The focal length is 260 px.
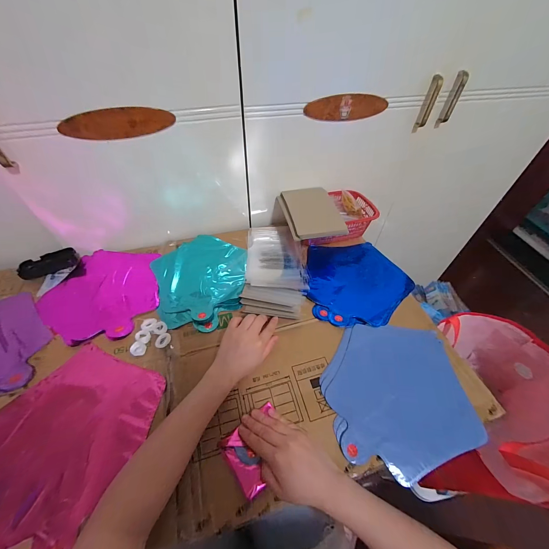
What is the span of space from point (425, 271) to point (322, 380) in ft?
3.930

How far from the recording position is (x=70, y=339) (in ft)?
1.560

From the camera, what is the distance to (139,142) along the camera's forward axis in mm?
528

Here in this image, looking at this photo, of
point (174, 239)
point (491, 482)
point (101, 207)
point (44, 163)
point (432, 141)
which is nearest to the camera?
point (491, 482)

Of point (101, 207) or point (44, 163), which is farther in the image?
point (101, 207)

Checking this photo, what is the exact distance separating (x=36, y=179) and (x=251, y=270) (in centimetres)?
46.5

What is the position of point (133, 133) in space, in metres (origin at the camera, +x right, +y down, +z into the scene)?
(-0.270, -0.270, 0.488)

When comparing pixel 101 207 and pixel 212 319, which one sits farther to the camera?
pixel 101 207

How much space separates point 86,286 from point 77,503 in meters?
0.397

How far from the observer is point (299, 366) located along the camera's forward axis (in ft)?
1.499

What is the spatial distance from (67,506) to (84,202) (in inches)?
21.61

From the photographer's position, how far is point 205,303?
53.1 cm

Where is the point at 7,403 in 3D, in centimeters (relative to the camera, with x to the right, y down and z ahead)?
(-41.9, 20.3, 40.1)

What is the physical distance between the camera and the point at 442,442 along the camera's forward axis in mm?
389

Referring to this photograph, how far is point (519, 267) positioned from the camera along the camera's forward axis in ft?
5.714

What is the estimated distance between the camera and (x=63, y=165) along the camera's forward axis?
51.2 cm

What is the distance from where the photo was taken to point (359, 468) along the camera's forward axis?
1.200 ft

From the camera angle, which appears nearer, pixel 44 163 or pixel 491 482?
pixel 491 482

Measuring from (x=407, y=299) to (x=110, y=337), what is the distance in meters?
0.608

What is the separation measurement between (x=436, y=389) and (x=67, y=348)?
0.658 m

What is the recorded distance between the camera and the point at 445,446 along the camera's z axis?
0.385m

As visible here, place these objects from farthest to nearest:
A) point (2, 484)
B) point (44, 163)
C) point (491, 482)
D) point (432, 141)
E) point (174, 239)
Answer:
point (432, 141) → point (174, 239) → point (44, 163) → point (491, 482) → point (2, 484)

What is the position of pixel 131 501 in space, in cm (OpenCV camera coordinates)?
(-15.1, 24.0, 27.0)
